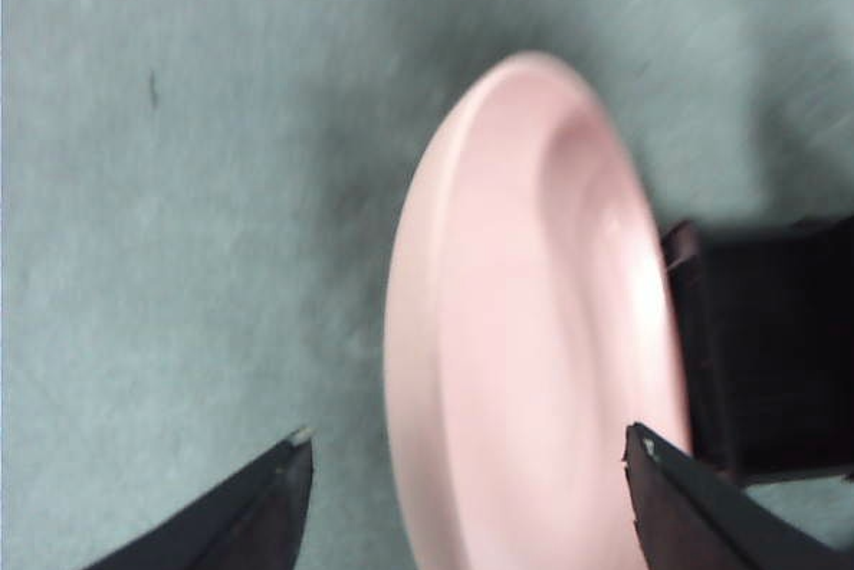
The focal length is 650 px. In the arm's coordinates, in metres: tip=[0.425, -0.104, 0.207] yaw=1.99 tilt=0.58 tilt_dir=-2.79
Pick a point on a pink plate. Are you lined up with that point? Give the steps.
Pink plate: pixel (532, 338)
Where the gripper would land: (458, 440)
Gap right in the picture ≈ 0.027 m
Gap up in the picture ≈ 0.037 m
Picture right, in the arm's axes = (cos(yaw), sin(yaw)) = (cos(1.99), sin(1.99)) = (-0.407, 0.913)
Picture up, in the arm's axes = (-sin(yaw), cos(yaw)) = (-0.913, -0.407)
Move = gap right × picture right + gap up × picture up = 0.027 × (-0.407, 0.913) + 0.037 × (-0.913, -0.407) = (-0.045, 0.010) m
Target = tip + move = (0.425, -0.104) + (-0.045, 0.010) = (0.380, -0.094) m
Distance to move = √((-0.045)² + 0.010²) = 0.046 m
Lined up (within 0.02 m)? 0.046 ≥ 0.02, so no
